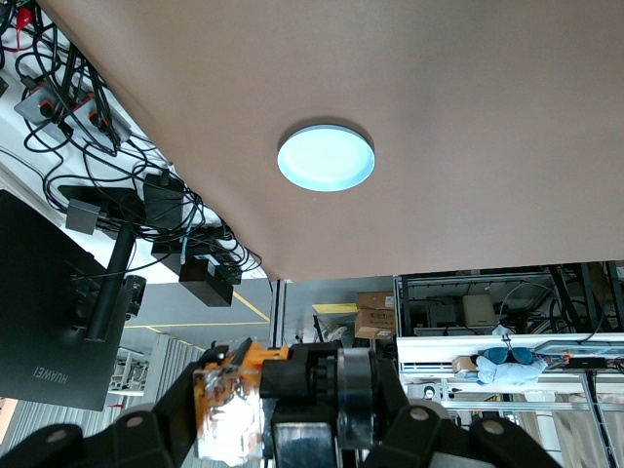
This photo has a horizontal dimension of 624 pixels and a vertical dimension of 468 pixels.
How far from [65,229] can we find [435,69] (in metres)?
1.00

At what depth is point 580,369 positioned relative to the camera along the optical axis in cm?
224.3

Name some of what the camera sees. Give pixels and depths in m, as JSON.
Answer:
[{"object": "switch", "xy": [229, 409], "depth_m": 0.131}]

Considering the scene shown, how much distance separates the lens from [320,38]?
51.4cm

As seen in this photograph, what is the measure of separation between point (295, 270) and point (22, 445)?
1.12 m

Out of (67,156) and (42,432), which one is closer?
(42,432)

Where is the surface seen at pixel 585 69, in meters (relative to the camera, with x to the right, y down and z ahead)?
(0.395, -0.241, 0.543)

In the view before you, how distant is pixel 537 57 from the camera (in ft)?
1.73

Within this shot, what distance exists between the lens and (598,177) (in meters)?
0.76

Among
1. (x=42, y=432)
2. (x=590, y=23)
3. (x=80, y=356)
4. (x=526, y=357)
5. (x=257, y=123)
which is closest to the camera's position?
(x=42, y=432)

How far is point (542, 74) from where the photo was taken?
1.811 feet

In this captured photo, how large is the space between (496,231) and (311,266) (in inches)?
21.26

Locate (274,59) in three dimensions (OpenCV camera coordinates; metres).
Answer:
(-0.058, -0.256, 0.546)

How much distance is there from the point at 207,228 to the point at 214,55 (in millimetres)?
532

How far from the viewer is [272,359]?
13.9cm

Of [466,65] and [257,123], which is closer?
[466,65]

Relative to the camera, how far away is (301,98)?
0.61 metres

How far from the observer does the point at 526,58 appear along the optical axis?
529mm
